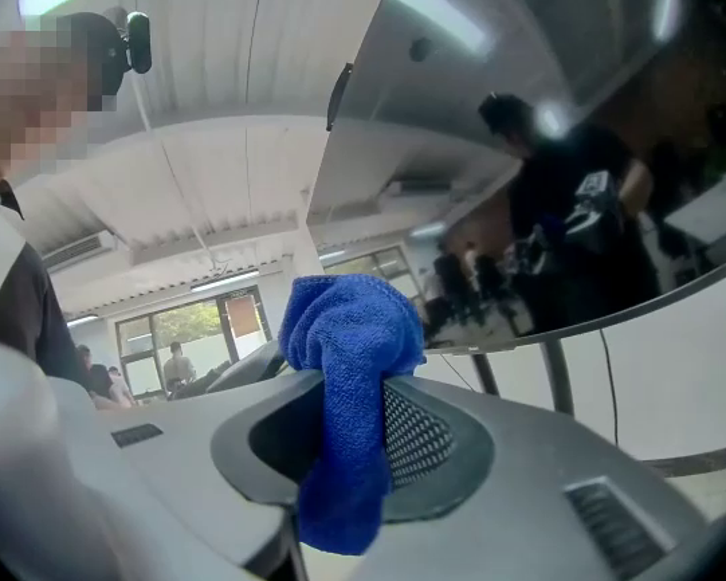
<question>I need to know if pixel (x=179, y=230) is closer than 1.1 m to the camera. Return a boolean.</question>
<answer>False</answer>
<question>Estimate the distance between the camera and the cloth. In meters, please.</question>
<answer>Approx. 0.09 m</answer>
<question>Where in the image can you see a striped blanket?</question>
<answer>This image doesn't seem to have a striped blanket in it.</answer>
